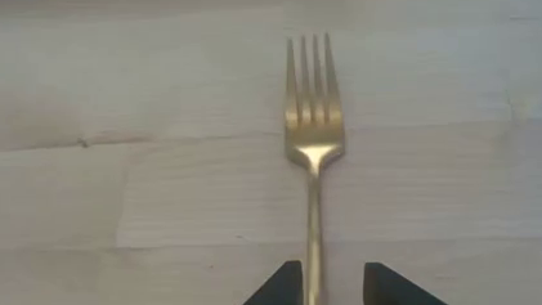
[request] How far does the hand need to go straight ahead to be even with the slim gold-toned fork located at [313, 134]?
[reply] 6.5 cm.
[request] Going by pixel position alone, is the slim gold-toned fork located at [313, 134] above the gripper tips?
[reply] Yes.
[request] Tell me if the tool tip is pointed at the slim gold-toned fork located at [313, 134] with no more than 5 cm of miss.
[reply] Yes.
